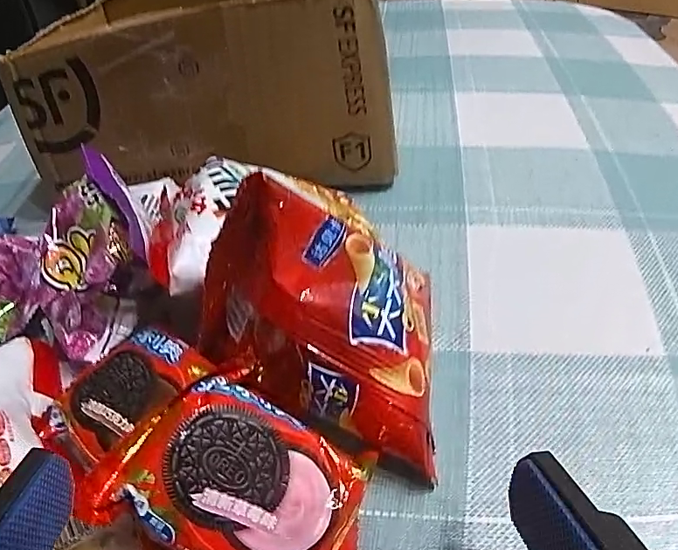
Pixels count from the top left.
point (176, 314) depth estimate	0.182 metres
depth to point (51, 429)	0.160 metres
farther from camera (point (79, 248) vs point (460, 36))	point (460, 36)
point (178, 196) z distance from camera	0.195 metres
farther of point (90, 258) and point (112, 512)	point (90, 258)
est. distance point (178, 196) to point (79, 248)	0.047 metres
